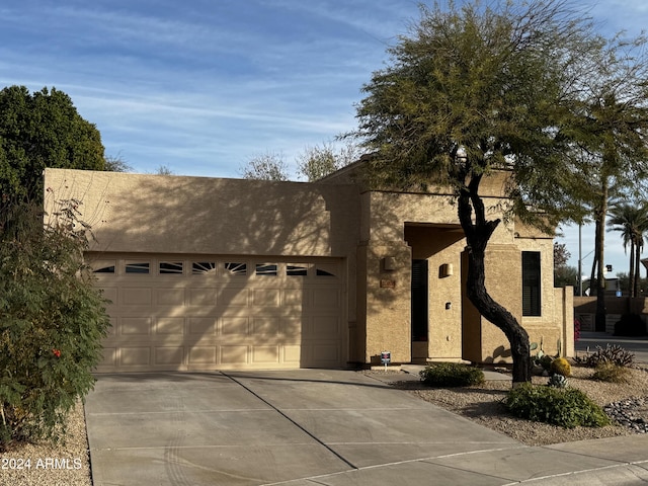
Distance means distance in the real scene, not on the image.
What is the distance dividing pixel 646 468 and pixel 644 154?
19.9 ft

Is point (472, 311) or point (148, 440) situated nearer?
point (148, 440)

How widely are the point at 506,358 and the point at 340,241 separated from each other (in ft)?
15.0

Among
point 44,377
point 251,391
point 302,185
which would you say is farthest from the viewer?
point 302,185

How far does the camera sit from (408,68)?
14969mm

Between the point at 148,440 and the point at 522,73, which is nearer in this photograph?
the point at 148,440

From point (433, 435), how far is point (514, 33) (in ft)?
25.7

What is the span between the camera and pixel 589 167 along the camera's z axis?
13930mm

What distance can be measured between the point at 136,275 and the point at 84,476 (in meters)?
7.65

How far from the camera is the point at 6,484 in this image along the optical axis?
312 inches

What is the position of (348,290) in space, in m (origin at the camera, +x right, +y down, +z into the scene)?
(0.54, 1.02, 17.02)

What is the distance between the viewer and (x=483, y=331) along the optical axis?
57.0ft

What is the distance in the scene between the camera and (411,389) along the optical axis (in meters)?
14.3

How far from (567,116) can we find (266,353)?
766 cm

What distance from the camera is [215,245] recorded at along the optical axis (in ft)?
52.8

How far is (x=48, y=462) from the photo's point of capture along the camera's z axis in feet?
28.9

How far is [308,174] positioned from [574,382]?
883 inches

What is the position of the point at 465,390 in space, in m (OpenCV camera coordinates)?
(2.52, 2.63, 14.01)

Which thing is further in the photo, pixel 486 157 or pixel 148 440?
pixel 486 157

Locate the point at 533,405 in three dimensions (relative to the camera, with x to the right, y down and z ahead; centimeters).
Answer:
(319, 248, 1198)

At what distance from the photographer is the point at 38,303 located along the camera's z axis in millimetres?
8711

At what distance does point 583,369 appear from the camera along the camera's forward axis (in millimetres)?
17406

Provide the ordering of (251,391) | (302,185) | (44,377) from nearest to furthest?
(44,377) → (251,391) → (302,185)
